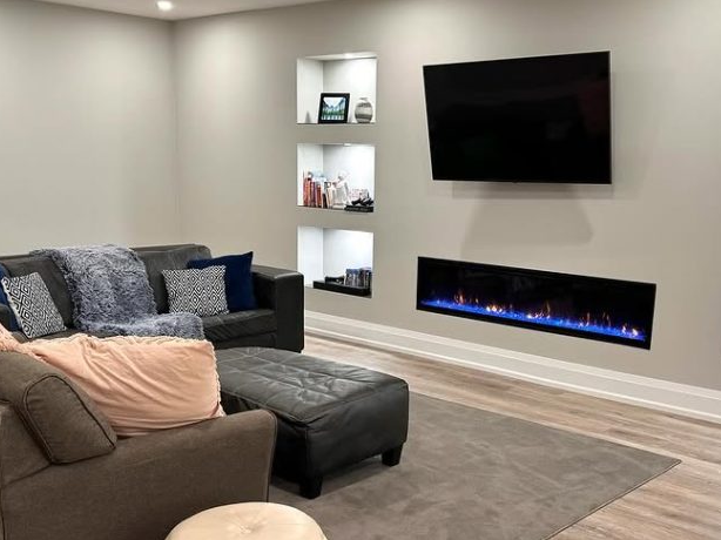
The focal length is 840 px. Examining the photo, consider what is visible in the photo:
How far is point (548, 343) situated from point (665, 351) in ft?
2.75

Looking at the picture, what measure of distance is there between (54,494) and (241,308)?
3.39 meters

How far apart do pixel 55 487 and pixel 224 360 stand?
201 cm

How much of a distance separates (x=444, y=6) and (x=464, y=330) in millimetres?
2348

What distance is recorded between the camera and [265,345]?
578 cm

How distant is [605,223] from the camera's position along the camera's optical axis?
543 cm

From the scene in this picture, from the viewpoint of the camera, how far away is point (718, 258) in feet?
16.2

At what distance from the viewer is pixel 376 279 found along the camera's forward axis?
268 inches

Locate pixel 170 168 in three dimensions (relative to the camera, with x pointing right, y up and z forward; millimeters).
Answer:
(-1845, 979, 8353)

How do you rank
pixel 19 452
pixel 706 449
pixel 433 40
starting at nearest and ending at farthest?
pixel 19 452, pixel 706 449, pixel 433 40

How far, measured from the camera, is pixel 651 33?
5144 millimetres

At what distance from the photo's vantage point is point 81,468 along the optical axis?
241 cm

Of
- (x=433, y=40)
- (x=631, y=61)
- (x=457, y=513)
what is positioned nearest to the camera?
(x=457, y=513)

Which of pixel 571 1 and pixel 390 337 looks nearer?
pixel 571 1

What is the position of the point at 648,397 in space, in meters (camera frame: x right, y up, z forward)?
(1.85, -0.82, 5.27)

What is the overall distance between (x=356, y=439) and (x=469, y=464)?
0.70 metres

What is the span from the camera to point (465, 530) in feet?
11.1

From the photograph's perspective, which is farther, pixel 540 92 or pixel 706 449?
pixel 540 92

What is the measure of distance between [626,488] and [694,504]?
31cm

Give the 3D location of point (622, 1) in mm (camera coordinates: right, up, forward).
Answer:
(1620, 1646, 5257)

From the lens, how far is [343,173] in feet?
24.0

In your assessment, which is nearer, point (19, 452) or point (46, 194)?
point (19, 452)

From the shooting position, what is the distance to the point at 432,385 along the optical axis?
18.4 ft
